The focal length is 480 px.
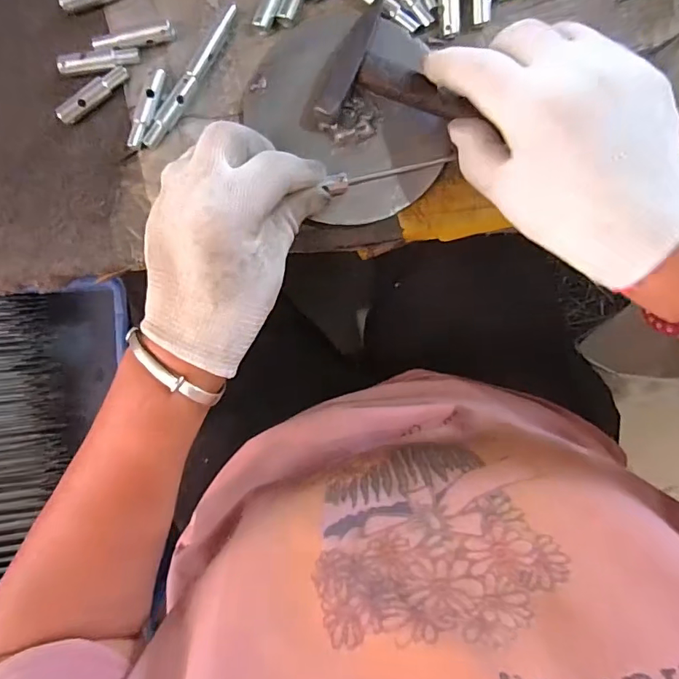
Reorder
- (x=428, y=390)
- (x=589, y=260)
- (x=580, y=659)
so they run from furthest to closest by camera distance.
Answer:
(x=428, y=390) > (x=589, y=260) > (x=580, y=659)

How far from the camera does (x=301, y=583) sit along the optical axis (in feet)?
0.77

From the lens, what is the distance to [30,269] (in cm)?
52.1

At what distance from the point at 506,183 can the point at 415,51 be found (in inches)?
4.19

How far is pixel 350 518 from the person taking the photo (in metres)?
0.26

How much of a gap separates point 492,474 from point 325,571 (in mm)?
102

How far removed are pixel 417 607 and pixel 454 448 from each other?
0.340 ft

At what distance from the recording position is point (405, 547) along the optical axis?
0.787ft

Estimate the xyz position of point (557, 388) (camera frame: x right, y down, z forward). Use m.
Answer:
(0.200, 0.044, 0.459)

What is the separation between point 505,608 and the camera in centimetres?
21.2

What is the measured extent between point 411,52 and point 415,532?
0.893ft

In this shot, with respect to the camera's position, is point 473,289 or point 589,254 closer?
point 589,254

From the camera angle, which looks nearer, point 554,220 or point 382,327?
point 554,220

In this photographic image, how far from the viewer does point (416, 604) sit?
21.0 centimetres

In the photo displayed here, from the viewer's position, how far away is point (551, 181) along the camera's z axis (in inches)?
9.21

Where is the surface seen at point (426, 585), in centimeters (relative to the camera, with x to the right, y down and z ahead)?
(3.8, 10.9, 22.3)

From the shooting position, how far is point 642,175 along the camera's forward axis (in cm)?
21.8

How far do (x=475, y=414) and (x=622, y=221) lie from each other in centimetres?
15.9

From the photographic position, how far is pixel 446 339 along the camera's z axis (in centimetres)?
46.6

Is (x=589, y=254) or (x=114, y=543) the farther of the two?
(x=114, y=543)

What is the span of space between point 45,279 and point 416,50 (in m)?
0.48

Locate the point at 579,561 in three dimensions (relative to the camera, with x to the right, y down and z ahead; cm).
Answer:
(10.3, 9.5, 22.0)

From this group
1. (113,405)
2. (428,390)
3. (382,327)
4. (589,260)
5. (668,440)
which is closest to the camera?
(589,260)
